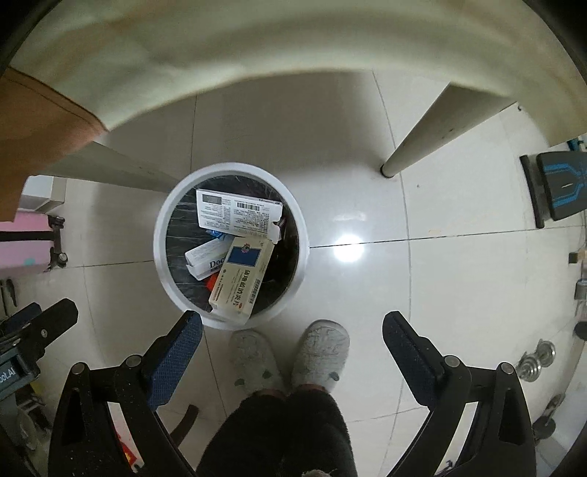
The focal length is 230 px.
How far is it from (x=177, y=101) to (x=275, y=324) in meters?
0.77

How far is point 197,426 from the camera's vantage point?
1.972 ft

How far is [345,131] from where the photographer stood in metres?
0.52

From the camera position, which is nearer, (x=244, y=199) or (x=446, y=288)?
(x=244, y=199)

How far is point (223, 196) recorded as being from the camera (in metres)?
0.31

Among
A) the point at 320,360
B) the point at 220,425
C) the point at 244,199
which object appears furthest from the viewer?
the point at 220,425

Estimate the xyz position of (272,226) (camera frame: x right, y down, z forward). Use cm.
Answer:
(-2.8, -3.4, 33.2)

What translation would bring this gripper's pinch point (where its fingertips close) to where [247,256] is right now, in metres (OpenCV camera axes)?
(-0.066, -0.026, 0.204)

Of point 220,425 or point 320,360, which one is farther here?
point 220,425

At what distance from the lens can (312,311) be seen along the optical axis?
54.4 cm

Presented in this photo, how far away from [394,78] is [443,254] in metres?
0.55

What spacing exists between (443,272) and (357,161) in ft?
1.22

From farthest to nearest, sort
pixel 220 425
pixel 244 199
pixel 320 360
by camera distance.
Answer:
pixel 220 425 → pixel 320 360 → pixel 244 199

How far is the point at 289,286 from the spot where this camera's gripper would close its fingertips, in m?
0.16

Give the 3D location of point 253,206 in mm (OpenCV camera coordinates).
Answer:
(-53, -60, 314)

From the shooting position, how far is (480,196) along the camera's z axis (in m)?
0.49

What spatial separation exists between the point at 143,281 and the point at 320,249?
52.8cm

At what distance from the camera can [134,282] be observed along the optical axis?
58.4 cm

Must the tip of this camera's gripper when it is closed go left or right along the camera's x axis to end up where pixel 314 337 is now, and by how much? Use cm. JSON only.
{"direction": "right", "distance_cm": 5.5}

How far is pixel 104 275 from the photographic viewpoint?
59.5cm

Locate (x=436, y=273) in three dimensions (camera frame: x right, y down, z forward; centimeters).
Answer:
(39.0, 6.4, 51.3)

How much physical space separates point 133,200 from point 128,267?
0.21 m

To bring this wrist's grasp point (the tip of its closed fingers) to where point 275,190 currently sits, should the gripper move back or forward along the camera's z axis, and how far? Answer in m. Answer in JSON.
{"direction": "forward", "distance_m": 0.157}

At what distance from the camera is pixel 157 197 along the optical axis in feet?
1.87

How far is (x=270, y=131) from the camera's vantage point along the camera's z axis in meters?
0.54

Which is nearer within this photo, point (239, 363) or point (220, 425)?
point (239, 363)

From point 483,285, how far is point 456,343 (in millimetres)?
199
